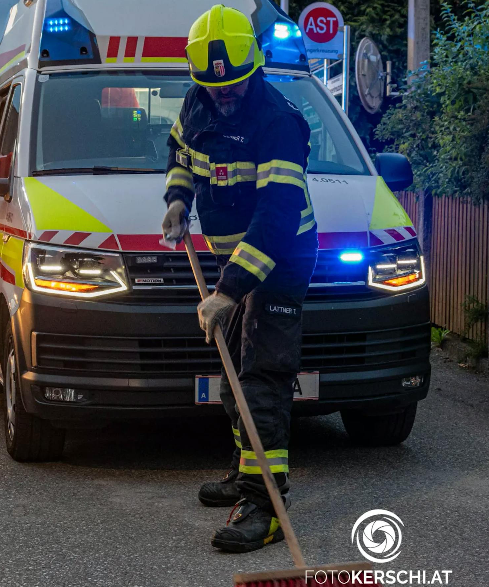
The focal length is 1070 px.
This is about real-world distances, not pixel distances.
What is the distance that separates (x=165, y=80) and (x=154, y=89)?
112 millimetres

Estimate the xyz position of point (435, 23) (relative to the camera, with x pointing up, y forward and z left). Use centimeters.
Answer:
(533, 2122, -378)

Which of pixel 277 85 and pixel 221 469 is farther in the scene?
pixel 277 85

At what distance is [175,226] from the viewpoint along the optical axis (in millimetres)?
4533

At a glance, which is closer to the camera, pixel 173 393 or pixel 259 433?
pixel 259 433

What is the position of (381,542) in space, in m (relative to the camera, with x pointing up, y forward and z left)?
(-0.97, 4.21, -0.54)

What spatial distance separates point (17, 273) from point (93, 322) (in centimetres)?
58

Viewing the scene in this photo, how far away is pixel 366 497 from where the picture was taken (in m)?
4.84

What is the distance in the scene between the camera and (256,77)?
13.9 feet

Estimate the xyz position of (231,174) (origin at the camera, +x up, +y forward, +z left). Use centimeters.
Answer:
(47, 420, 5)

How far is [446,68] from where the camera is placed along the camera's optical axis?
9.01 m

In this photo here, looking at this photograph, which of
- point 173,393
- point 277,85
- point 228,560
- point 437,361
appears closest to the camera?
point 228,560

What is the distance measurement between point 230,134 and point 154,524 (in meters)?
1.63

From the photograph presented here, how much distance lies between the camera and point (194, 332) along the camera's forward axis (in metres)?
5.02

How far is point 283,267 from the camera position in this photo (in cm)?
430

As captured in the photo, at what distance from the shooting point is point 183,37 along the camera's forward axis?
628cm

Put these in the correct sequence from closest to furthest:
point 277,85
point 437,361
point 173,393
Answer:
point 173,393 → point 277,85 → point 437,361

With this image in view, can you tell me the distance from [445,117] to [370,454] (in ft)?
13.1

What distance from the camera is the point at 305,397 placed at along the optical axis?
16.9 ft

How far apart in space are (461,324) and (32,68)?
189 inches

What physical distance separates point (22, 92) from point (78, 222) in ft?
4.41

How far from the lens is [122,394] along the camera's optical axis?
501cm

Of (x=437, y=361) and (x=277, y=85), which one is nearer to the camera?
(x=277, y=85)
